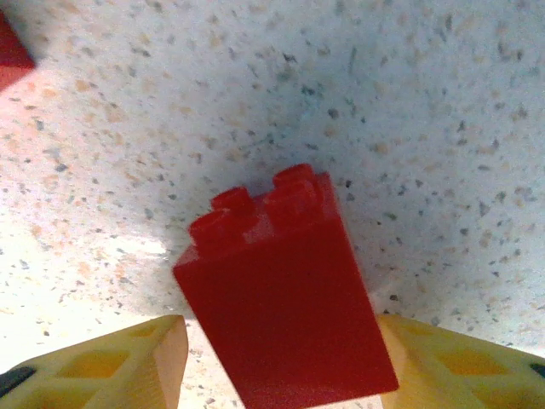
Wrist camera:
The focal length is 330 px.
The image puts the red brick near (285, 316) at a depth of 69 mm.
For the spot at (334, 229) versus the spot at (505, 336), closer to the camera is the spot at (334, 229).
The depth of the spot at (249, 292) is 68 mm.
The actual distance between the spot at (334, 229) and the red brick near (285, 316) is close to 22 mm.
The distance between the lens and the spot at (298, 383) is 76 mm.
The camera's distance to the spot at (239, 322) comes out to 71 mm.
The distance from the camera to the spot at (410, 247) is 86 mm.
